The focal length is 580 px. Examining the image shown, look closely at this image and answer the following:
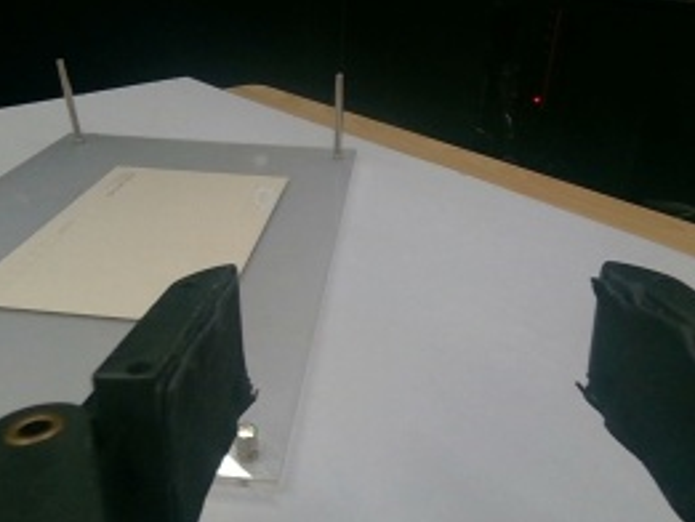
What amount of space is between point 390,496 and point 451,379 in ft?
0.223

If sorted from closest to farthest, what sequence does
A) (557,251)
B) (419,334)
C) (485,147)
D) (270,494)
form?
1. (270,494)
2. (419,334)
3. (557,251)
4. (485,147)

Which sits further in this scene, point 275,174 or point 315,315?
point 275,174

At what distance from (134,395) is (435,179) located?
0.403 meters

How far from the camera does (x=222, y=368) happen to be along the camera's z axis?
8.8cm

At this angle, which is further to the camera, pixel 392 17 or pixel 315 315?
pixel 392 17

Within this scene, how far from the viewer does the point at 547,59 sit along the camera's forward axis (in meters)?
1.967

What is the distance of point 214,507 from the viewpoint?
7.68 inches

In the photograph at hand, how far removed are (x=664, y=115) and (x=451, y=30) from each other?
26.16 inches

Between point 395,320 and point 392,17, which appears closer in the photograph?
point 395,320

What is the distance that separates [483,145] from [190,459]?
1813mm

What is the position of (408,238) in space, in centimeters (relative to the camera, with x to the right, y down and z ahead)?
(3.9, -1.4, 36.5)

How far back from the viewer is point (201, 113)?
570mm

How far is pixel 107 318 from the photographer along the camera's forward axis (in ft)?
0.928

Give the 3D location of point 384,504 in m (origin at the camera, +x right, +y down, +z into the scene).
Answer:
(0.013, 0.084, 0.198)

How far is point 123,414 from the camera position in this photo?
0.067 metres

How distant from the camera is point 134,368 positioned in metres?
0.069

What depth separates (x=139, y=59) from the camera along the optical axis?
1062 mm

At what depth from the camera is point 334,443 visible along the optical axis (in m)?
0.221

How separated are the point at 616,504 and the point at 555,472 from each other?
0.023 meters

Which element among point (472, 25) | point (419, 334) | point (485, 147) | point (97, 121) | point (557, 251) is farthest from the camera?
point (485, 147)

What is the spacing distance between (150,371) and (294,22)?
1.428m

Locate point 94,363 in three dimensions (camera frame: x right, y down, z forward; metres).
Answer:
(-0.110, 0.045, 0.254)
